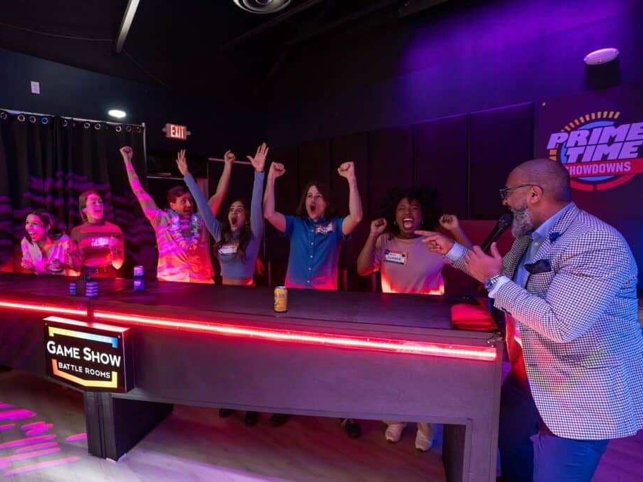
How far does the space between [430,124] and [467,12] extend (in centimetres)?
125

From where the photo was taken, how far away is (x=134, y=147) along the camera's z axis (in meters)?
4.32

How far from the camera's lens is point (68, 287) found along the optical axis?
2410mm

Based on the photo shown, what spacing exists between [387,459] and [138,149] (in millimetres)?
4075

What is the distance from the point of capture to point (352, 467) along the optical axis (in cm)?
212

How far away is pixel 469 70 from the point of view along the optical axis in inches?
169

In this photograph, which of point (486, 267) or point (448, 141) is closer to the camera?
point (486, 267)

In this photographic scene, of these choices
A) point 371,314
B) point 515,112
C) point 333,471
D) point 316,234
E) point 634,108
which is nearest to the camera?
point 371,314

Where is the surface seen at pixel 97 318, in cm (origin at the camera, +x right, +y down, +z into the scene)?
(-125, 43, 205)

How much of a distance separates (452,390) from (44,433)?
2.57 m

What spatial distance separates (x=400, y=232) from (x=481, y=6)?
126 inches

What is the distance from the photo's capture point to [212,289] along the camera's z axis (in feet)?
7.68

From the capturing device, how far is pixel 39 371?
222 centimetres

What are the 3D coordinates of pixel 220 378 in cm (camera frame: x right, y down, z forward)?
(-49, 67, 181)

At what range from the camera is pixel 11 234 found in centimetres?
351

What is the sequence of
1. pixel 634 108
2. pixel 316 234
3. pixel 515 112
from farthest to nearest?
pixel 515 112 → pixel 634 108 → pixel 316 234

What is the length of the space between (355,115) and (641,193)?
324cm

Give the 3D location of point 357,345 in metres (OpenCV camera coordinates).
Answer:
(0.15, 0.45, 1.61)

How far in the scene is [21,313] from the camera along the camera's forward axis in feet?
7.39

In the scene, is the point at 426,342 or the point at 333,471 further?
the point at 333,471

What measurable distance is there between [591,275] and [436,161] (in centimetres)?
342

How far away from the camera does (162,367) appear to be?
1930 millimetres

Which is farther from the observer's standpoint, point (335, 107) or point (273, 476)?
point (335, 107)
